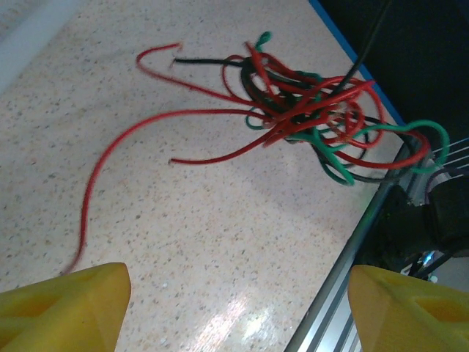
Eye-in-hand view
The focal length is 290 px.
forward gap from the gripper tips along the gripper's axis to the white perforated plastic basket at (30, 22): 10 centimetres.
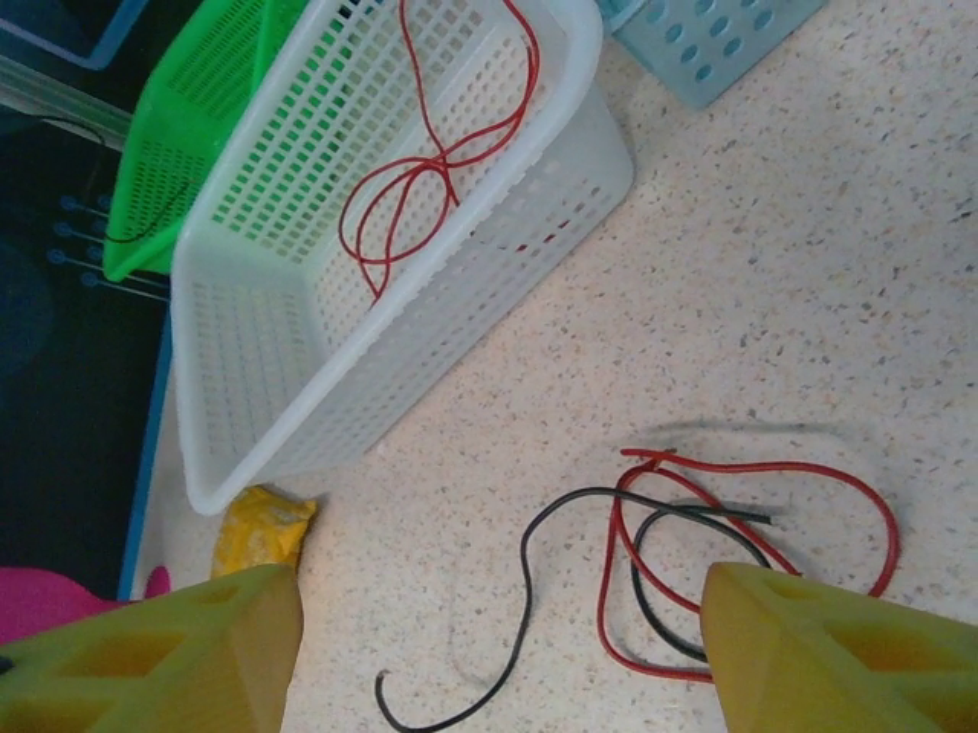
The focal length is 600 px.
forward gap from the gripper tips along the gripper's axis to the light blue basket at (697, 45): 22 centimetres.
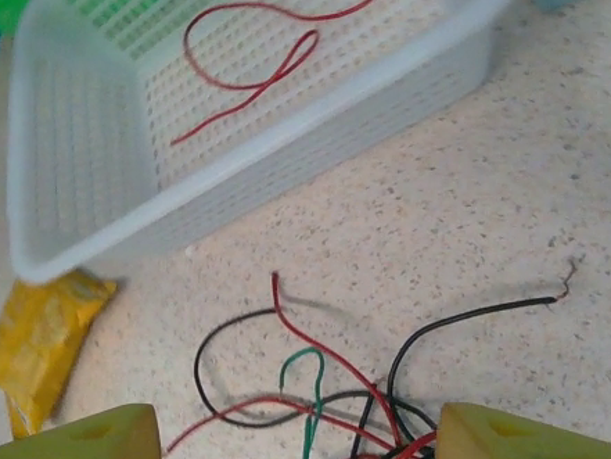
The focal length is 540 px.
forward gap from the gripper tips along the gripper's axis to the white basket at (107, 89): 41 centimetres.
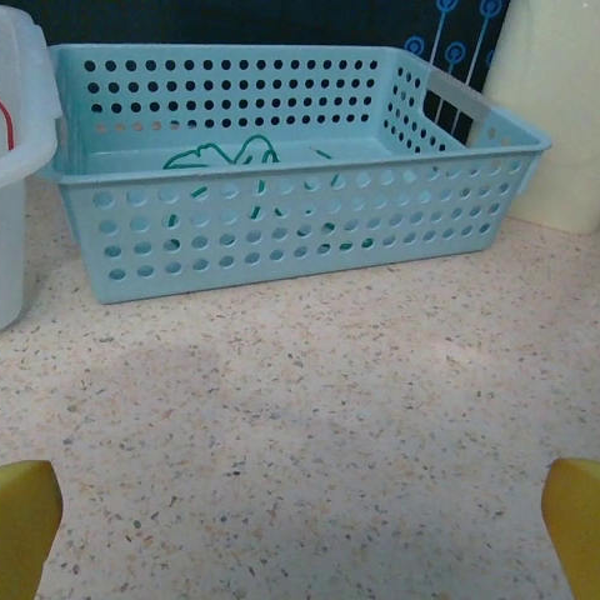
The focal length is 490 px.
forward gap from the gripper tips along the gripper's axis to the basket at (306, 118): 42 centimetres.
